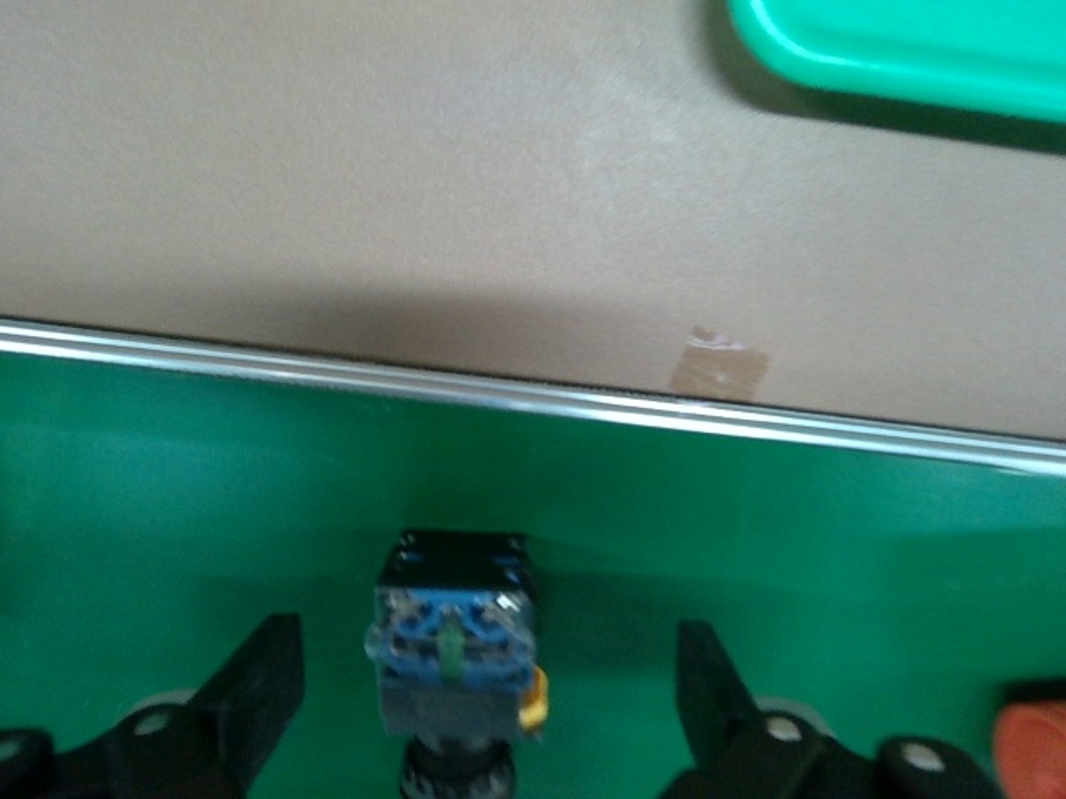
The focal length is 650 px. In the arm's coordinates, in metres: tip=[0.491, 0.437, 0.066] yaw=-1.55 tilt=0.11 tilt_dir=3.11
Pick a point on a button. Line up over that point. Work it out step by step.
Button: at (455, 641)
Spot straight below the gripper: (495, 627)
Error right in the image ≈ -0.010 m
Error up in the image ≈ -0.004 m
Image right, in the arm's axes = (cos(yaw), sin(yaw)) = (cos(-1.55), sin(-1.55)) = (0.021, -1.000)
Image up, in the arm's axes = (-sin(yaw), cos(yaw)) = (1.000, 0.021)
Move = error right · image right + error up · image up = -0.010 · (0.021, -1.000) + (-0.004) · (1.000, 0.021) = (-0.004, 0.010) m
Goal = tip + move = (0.491, 0.437) + (-0.004, 0.010) = (0.487, 0.447) m
Length of the move = √((-0.004)² + 0.010²) = 0.011 m
Lined up before moving (within 0.02 m)? 0.011 < 0.02, so yes
